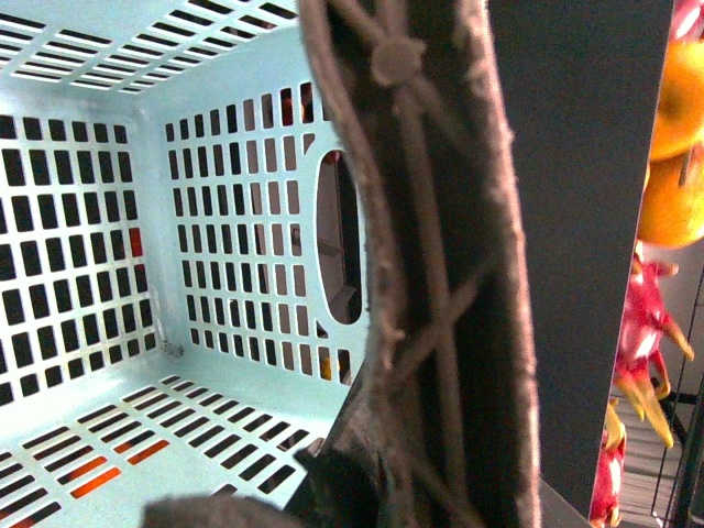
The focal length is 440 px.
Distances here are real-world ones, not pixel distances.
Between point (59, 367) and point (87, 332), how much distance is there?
28 millimetres

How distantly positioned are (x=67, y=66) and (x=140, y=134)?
0.071m

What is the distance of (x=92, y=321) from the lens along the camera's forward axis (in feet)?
1.014

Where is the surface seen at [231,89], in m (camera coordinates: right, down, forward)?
(-0.077, -0.115, 0.280)

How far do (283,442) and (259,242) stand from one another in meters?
0.132

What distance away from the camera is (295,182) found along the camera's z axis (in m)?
0.282

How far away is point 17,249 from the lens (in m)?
0.265

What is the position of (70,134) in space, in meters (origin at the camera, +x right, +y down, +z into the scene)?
(-0.183, -0.088, 0.283)

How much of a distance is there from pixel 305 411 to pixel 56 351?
6.76 inches

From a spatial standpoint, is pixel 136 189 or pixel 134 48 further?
pixel 136 189

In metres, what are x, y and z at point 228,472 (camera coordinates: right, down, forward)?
(-0.070, 0.115, 0.248)

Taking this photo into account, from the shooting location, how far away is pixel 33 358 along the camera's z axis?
281 mm

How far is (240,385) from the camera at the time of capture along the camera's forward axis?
32.2 cm

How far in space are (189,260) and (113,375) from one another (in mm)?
102

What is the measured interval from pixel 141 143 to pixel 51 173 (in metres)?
0.063

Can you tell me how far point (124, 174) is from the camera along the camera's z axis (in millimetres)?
316

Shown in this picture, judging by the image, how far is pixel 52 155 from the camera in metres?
0.276

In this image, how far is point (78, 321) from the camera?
0.987 ft

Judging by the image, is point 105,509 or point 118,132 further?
point 118,132

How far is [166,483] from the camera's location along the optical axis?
0.241 meters
